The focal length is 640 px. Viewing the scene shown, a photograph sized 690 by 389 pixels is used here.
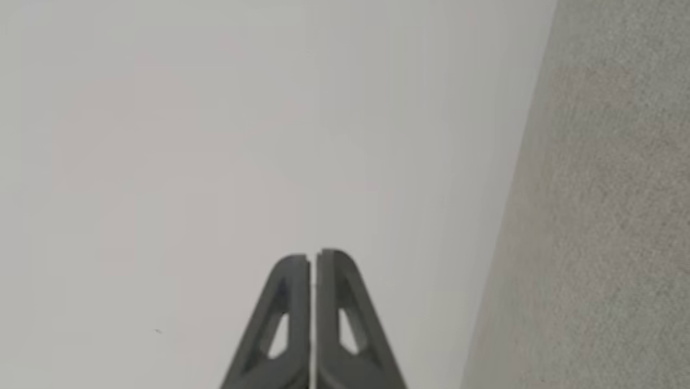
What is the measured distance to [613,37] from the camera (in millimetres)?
287

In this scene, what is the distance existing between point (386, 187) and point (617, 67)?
1.149 ft

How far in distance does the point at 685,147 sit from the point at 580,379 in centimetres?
12.7

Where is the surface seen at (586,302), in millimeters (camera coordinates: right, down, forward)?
(110, 49, 303)

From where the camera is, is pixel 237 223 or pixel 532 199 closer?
pixel 532 199

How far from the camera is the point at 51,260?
0.594 meters

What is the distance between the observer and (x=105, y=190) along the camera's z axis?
56.6 cm

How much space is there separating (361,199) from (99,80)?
0.870 feet

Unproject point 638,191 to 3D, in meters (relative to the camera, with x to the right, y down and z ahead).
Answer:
(0.115, -0.001, 0.259)

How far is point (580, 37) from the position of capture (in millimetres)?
327

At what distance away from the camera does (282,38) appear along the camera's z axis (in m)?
0.541

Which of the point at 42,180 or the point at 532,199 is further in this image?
the point at 42,180

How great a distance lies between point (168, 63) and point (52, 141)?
0.126 meters

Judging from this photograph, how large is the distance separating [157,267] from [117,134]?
13.7 centimetres

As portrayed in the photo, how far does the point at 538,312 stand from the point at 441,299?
376mm

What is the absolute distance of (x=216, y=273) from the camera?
617 millimetres

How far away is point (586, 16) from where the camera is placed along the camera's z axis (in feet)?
1.046

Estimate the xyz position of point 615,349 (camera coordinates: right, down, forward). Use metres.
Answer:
(0.111, 0.064, 0.275)

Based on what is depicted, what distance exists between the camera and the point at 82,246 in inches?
23.17

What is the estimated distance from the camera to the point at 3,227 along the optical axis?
0.574 meters
